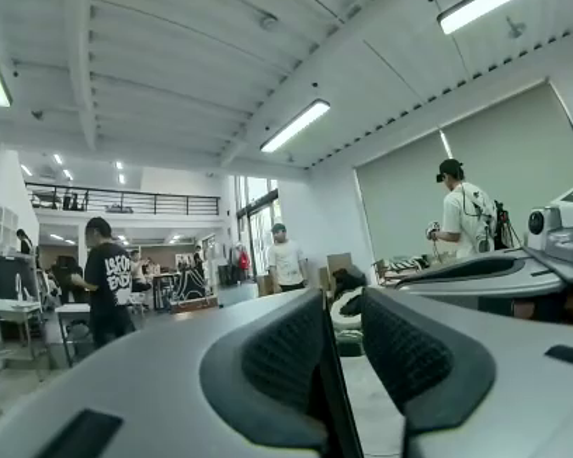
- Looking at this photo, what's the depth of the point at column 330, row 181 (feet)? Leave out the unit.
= 14.7
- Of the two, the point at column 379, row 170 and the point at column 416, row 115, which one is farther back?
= point at column 379, row 170
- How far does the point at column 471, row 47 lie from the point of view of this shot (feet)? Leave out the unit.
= 4.2
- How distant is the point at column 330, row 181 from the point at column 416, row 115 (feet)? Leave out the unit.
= 7.4
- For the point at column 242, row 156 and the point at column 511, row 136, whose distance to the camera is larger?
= point at column 242, row 156
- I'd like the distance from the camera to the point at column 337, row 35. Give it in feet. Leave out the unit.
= 4.5
